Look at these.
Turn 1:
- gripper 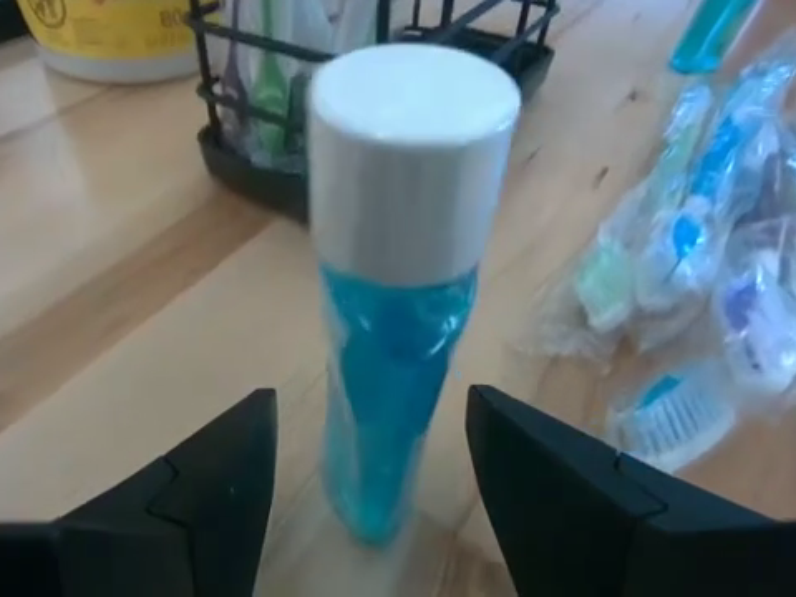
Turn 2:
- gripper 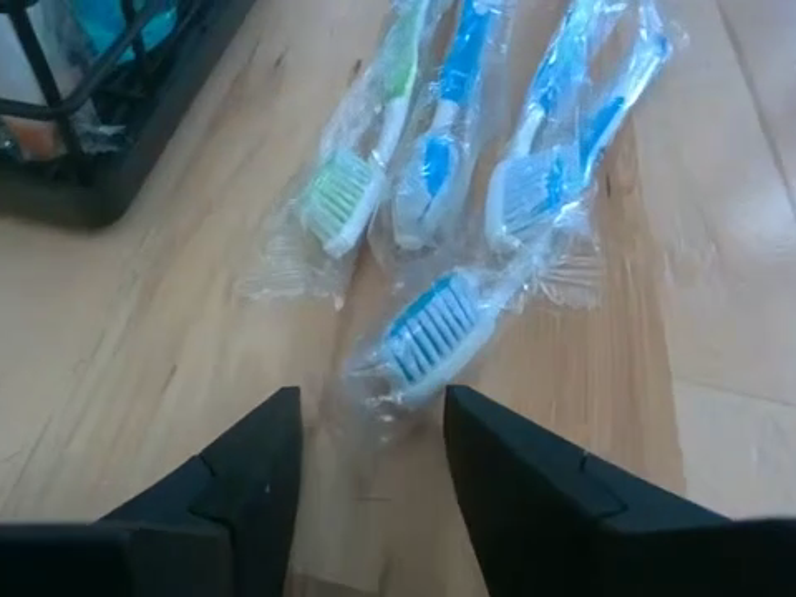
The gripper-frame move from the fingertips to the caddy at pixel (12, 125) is 7.9 cm left, 5.2 cm up and 2.5 cm forward.
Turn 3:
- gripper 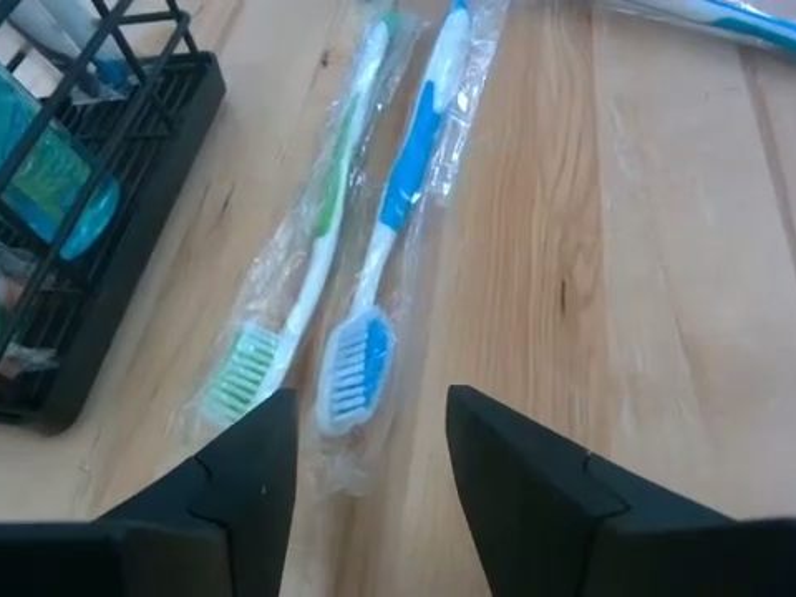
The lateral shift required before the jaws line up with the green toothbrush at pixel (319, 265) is 1.3 cm left.
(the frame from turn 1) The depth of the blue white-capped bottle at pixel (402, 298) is 6.2 cm.
